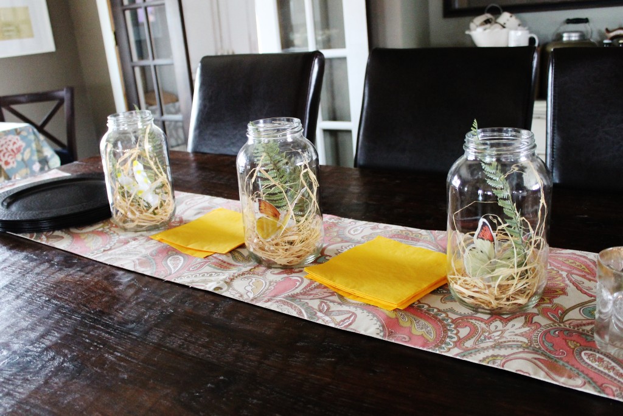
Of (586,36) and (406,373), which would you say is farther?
(586,36)

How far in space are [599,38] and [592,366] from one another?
2605mm

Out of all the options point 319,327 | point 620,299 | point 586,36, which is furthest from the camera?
point 586,36

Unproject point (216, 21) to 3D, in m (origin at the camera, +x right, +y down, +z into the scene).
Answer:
(-0.60, -1.19, 3.73)

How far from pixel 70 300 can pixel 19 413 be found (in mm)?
261

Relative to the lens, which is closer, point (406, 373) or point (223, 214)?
point (406, 373)

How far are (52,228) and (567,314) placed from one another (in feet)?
3.03

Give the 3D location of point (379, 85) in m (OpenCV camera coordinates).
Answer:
(0.17, -0.30, 1.45)

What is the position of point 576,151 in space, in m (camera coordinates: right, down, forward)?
(0.55, -0.12, 1.22)

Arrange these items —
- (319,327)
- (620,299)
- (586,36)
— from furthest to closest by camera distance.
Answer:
(586,36), (319,327), (620,299)

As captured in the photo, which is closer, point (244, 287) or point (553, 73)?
point (244, 287)

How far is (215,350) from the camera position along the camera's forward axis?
69 centimetres

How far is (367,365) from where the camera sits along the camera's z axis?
632mm

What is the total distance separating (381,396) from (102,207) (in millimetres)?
794

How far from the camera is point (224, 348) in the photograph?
687 mm

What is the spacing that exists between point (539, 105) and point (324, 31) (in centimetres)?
107

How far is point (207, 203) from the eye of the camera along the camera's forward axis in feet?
4.07

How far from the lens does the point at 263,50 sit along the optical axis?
9.93ft

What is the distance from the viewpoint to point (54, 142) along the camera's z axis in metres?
3.54

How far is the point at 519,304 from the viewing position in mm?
701

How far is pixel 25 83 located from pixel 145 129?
10.7ft

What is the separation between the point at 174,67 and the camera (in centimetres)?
354

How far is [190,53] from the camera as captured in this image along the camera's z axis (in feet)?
11.7
